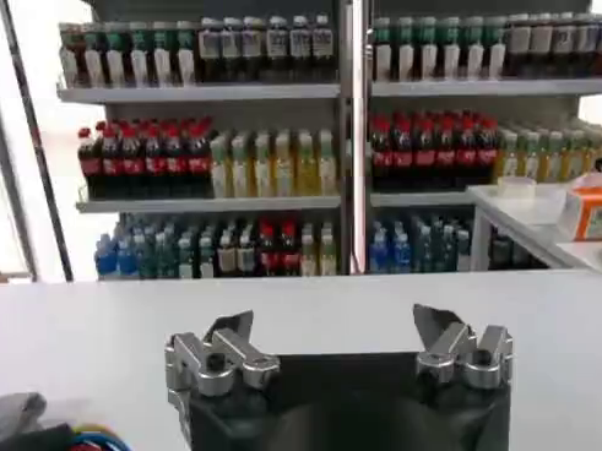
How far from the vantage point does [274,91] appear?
1.280m

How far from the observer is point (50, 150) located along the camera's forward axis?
6.567 feet

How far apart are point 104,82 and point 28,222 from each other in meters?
1.161

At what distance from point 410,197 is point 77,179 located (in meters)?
1.615

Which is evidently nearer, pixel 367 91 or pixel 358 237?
pixel 367 91

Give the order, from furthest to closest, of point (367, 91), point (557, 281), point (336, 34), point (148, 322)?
1. point (336, 34)
2. point (367, 91)
3. point (557, 281)
4. point (148, 322)

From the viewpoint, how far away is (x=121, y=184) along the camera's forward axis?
4.626ft

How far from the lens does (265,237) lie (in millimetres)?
1424

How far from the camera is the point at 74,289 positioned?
640mm

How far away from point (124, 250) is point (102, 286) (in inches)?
33.58

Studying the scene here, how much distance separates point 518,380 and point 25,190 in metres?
2.314

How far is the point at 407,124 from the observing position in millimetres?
1333

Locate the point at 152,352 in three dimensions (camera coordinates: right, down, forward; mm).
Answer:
(-174, 149, 484)

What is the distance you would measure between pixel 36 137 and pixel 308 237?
888 millimetres

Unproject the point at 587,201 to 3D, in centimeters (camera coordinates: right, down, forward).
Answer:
(54.6, -4.6, 73.4)

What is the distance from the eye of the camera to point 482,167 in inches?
52.93

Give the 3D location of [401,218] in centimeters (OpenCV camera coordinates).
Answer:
(39.0, -2.6, 155.4)

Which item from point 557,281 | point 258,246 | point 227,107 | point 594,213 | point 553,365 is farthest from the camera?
point 227,107

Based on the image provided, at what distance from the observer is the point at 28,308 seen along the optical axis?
59.1 centimetres

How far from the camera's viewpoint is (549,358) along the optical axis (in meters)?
0.435

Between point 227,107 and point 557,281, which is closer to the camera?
point 557,281

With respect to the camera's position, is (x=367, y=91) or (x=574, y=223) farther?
(x=367, y=91)

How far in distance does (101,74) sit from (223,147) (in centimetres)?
43.7
